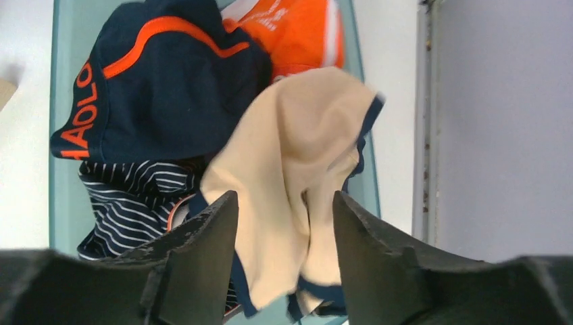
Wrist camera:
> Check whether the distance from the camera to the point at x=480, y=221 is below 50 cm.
Yes
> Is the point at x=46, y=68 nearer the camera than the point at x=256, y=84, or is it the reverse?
The point at x=256, y=84
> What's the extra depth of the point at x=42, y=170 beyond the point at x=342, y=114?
About 7.2 cm
